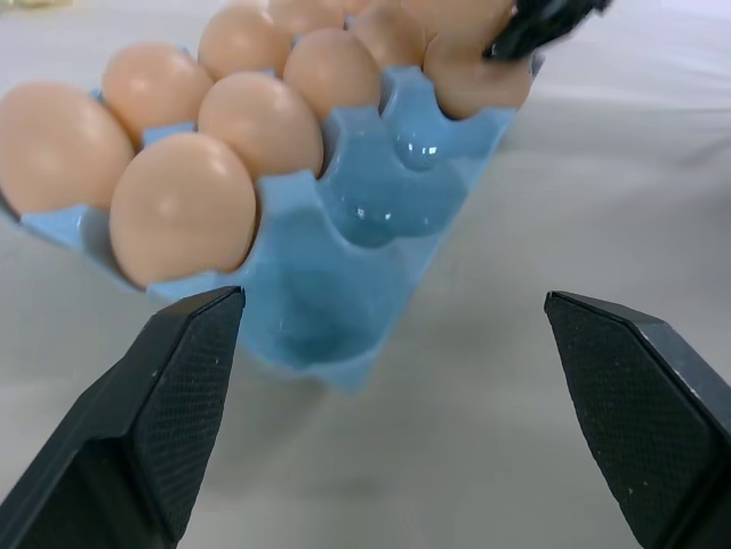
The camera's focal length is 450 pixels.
(1) please estimate depth for the egg @ (184, 203)
Reply in plain English.
Solution: The egg @ (184, 203) appears at a camera distance of 124 millimetres.
(2) is the egg @ (184, 203) over 30 millimetres wide
Solution: yes
